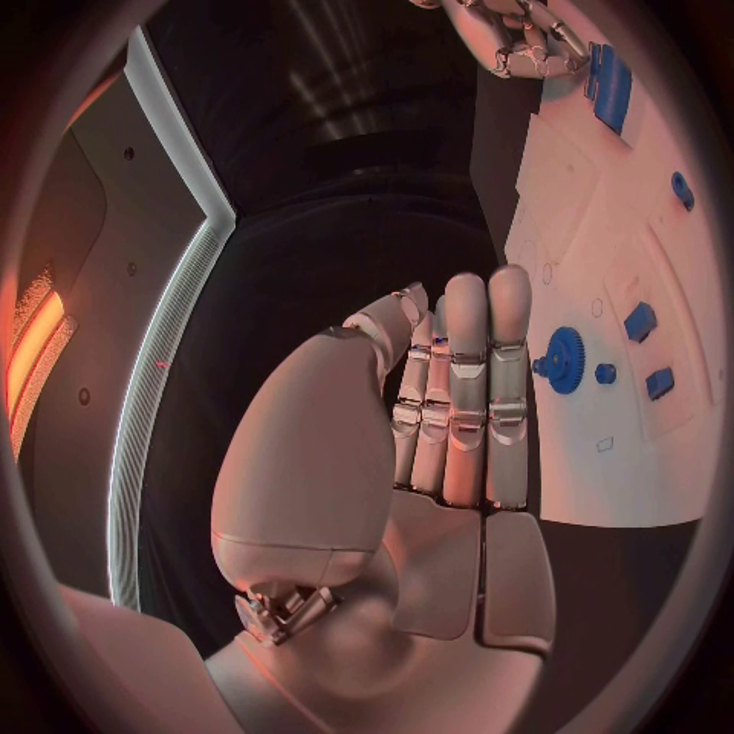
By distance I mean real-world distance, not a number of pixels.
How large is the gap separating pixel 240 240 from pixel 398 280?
1254mm

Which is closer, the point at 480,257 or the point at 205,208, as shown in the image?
the point at 480,257

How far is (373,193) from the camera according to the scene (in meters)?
0.906

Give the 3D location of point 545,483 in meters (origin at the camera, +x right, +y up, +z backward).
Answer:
(0.232, -0.124, -0.197)

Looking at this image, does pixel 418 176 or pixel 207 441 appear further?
pixel 418 176

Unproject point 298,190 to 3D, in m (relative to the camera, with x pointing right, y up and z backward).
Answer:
(-0.496, 0.996, -1.207)

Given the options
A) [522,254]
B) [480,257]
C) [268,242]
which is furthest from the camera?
[268,242]

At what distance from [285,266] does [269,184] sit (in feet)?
2.953

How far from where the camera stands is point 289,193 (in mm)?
1246

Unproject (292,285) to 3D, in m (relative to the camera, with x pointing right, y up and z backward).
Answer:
(-0.318, 0.273, -0.801)

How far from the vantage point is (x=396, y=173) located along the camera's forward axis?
94.3 centimetres

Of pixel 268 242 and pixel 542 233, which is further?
pixel 268 242

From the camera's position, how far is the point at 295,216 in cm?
104.7

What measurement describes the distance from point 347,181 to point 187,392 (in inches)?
50.58

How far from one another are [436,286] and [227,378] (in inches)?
33.01

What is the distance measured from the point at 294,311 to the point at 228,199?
60.29 inches

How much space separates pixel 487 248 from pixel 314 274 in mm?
658

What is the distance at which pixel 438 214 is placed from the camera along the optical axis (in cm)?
72.9

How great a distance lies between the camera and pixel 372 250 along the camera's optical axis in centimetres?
73.9

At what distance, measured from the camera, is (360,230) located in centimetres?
80.8

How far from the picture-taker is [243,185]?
4.154 ft

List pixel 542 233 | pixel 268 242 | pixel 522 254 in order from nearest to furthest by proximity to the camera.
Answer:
1. pixel 542 233
2. pixel 522 254
3. pixel 268 242

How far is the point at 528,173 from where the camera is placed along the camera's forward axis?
205mm
